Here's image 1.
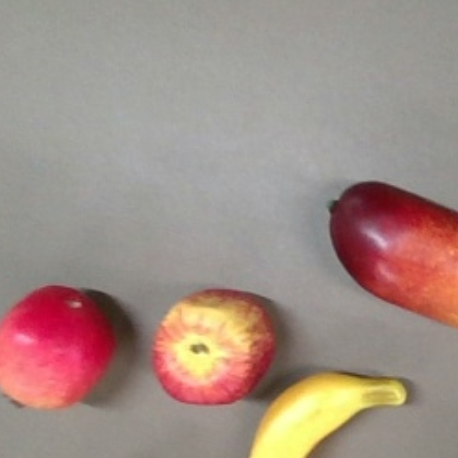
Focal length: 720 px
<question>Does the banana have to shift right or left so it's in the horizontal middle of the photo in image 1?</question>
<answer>left</answer>
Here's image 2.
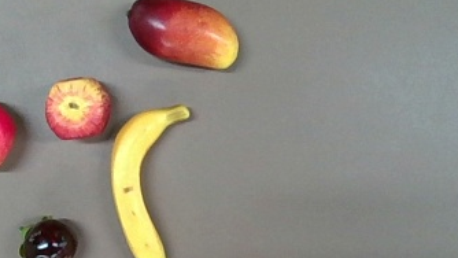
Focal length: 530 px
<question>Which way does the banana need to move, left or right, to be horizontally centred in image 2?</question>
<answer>right</answer>
